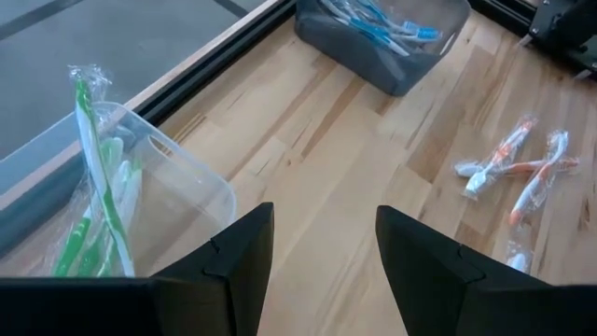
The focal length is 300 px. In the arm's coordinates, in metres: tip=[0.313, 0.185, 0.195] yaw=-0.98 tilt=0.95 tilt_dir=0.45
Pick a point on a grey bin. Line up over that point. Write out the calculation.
Grey bin: at (390, 70)
Spot straight below the gripper: (274, 307)
Error right in the picture ~ 0.123 m
Error up in the picture ~ 0.258 m
Picture right, in the arm's axes = (cos(yaw), sin(yaw)) = (cos(-0.98), sin(-0.98)) = (0.557, -0.830)
Picture up, in the arm's axes = (-sin(yaw), cos(yaw)) = (0.830, 0.557)
Move = error right * picture right + error up * picture up = 0.123 * (0.557, -0.830) + 0.258 * (0.830, 0.557) = (0.283, 0.042) m
New position = tip + move = (0.313, 0.185) + (0.283, 0.042) = (0.596, 0.227) m
Distance to move = sqrt(0.283**2 + 0.042**2) = 0.286 m
Already lined up (within 0.02 m)? 0.286 >= 0.02, so no
